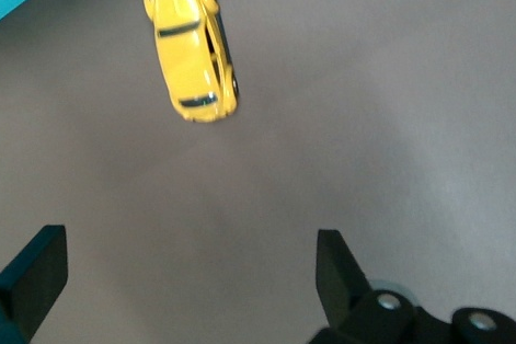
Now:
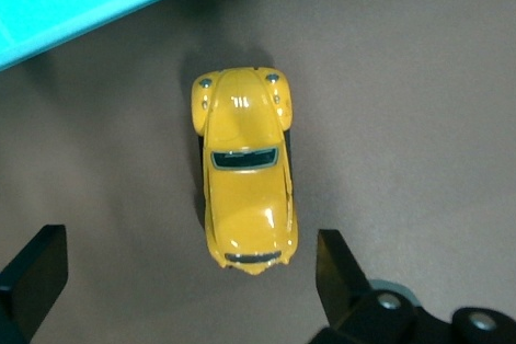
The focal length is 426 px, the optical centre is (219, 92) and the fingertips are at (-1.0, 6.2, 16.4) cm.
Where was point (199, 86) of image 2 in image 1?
out of view
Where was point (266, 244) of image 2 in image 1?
[204, 91]
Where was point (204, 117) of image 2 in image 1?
[152, 7]
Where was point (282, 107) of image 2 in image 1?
out of view
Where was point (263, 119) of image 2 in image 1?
[189, 2]
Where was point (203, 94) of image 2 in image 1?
out of view
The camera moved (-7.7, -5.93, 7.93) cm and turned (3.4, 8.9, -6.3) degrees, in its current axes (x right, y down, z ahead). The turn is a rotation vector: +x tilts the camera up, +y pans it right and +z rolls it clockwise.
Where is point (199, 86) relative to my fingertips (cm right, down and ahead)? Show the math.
Same point in image 1: out of view, so can't triangulate
Depth ≈ 20.1 cm
Right of the camera = (x - centre x) × depth / focal length = (199 - 219) × 20.1 / 426 = -0.9 cm
Down from the camera = (y - centre y) × depth / focal length = (86 - 92) × 20.1 / 426 = -0.3 cm
Offset = (right, down, depth) - fingertips = (-0.9, -0.3, 20.1) - (-1.0, 6.2, 16.4) = (0.1, -6.5, 3.7) cm
Between the fingers? no
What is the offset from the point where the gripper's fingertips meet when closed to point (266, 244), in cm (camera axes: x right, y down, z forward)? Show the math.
Same point in image 1: (204, 91)
Lens distortion: small
With the camera's turn undone = (204, 91) rotated by (-3.4, -8.9, 6.3) degrees = (136, 111)
Shift in y = 111 - 244 = -133 px
Pixels from centre = 111 - 92 = 19 px
Depth = (focal length × move down - pixels from centre × move ahead) / shift = (426 × (-5.93) - 19 × 7.93) / (-133) = (-2526.18 - 150.67) / (-133) = -2676.85 / (-133) = 20.1 cm
Right of the camera = (x - centre x) × depth / focal length = (266 - 219) × 20.1 / 426 = 2.2 cm
Down from the camera = (y - centre y) × depth / focal length = (244 - 92) × 20.1 / 426 = 7.2 cm
Offset = (right, down, depth) - fingertips = (2.2, 7.2, 20.1) - (-1.0, 6.2, 16.4) = (3.2, 1.0, 3.7) cm
Between the fingers? no
